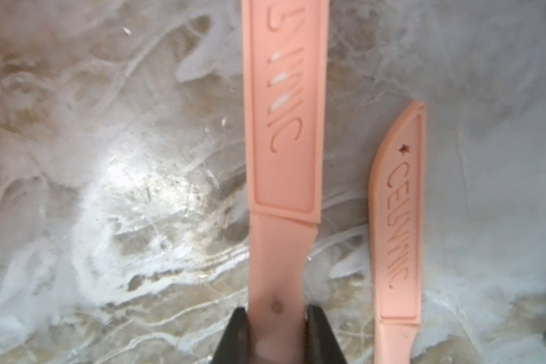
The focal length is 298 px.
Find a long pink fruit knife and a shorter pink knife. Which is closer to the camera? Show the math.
Long pink fruit knife: pixel (287, 73), depth ≈ 7.2 cm
Shorter pink knife: pixel (399, 221), depth ≈ 11.3 cm
Compare the depths: 7.2 < 11.3
Answer: long pink fruit knife
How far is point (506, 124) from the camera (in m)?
0.107
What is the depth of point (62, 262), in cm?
11.8
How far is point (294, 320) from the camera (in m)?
0.085
